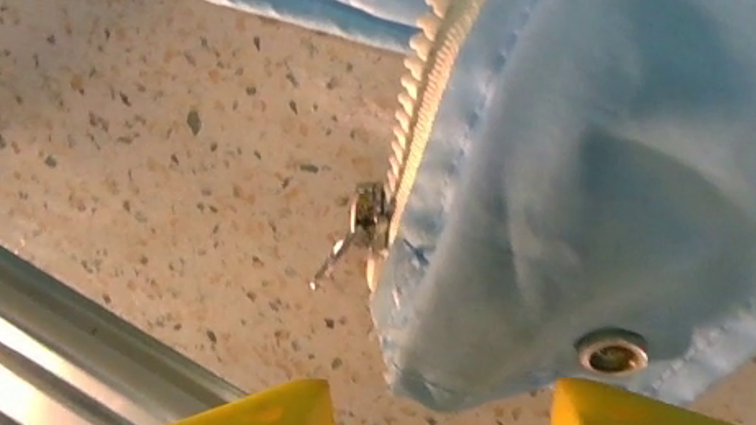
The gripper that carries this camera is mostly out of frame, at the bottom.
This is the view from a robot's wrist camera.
> Estimate depth: the metal snap.
10.1 centimetres
> What lateral offset separates the zipper teeth from the gripper's fingertips?
right 0.2 centimetres
> Sideways and up-down adjustment to point the claw at the metal zipper slider?
left 1.4 centimetres, then up 0.9 centimetres
> In gripper-forward terms, how far away is the zipper teeth from the tips?
1.9 centimetres
> In the wrist-mounted camera's picture, how far above or below the tool's aim does the zipper teeth appear?
up 5.5 centimetres
> The metal snap sideways from the fingers: how far?
right 2.7 centimetres
> how far forward along the gripper's pointing direction is the metal zipper slider relative to the finger tips
4.1 centimetres
